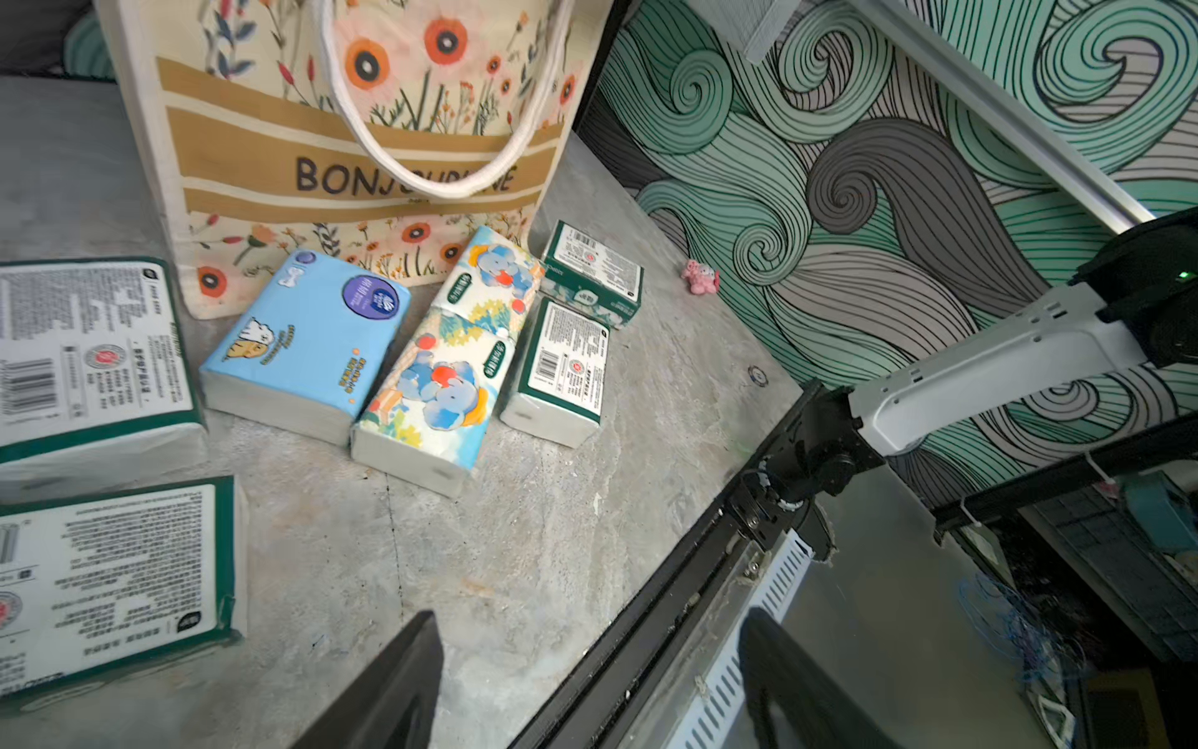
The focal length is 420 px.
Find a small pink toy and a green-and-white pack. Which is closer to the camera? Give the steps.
Small pink toy: pixel (701, 276), depth ≈ 73.5 cm
Green-and-white pack: pixel (593, 279), depth ≈ 53.9 cm
Comparison: 53.9 < 73.5
Closer to the camera: green-and-white pack
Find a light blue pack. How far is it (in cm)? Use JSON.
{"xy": [309, 341], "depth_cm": 32.3}
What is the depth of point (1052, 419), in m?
0.601
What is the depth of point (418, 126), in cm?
33.2
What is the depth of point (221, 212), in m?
0.308
